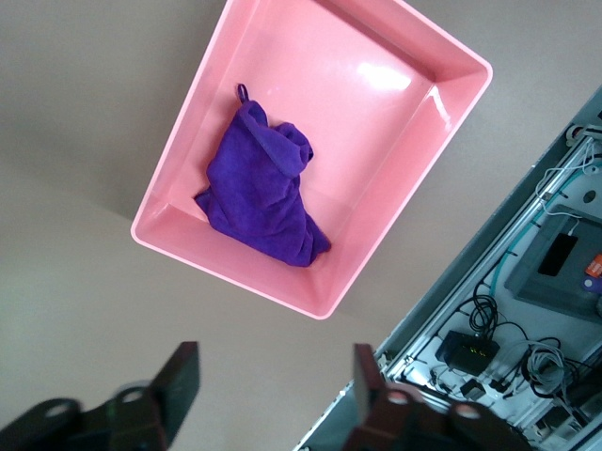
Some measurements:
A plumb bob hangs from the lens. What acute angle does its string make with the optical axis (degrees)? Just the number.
23
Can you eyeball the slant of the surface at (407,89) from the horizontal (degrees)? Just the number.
1
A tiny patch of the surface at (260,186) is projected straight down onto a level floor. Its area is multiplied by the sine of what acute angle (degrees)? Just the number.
55
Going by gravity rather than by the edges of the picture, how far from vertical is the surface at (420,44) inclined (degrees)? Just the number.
4
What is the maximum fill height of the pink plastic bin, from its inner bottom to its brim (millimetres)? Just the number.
98
